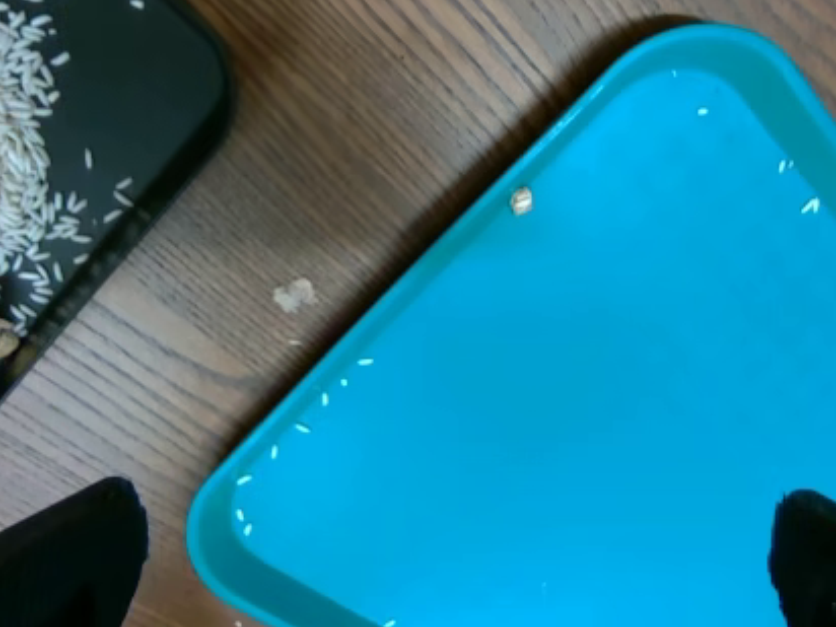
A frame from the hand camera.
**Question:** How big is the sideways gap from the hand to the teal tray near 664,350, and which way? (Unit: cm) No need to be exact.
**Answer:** Right: 9 centimetres.

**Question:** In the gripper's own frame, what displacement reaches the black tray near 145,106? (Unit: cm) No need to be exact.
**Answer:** Left: 10 centimetres / up: 3 centimetres / forward: 14 centimetres.

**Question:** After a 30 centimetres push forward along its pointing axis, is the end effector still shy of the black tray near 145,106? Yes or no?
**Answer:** No.

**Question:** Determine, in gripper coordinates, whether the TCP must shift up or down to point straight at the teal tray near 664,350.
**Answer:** Down.

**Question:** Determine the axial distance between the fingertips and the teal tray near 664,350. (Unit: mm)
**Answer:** 167 millimetres.

